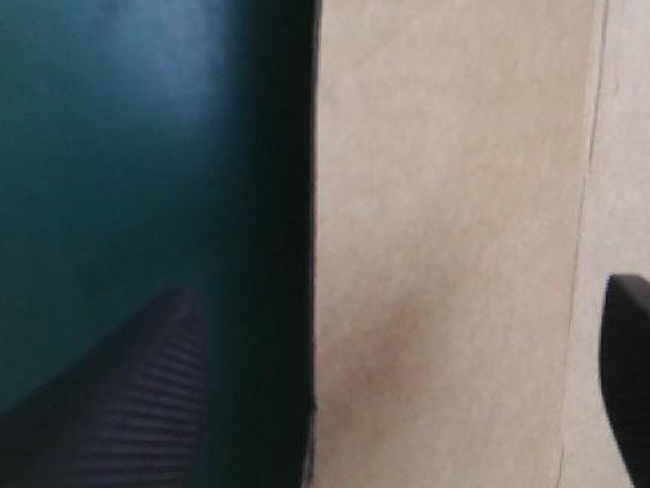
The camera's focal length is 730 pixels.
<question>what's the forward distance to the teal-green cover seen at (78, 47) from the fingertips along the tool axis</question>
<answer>1.7 in from the fingertips.</answer>
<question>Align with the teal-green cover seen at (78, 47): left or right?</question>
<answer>Left, that's it.</answer>
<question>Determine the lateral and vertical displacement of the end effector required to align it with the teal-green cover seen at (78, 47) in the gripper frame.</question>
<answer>Move 2.6 in left and 1.5 in up.</answer>
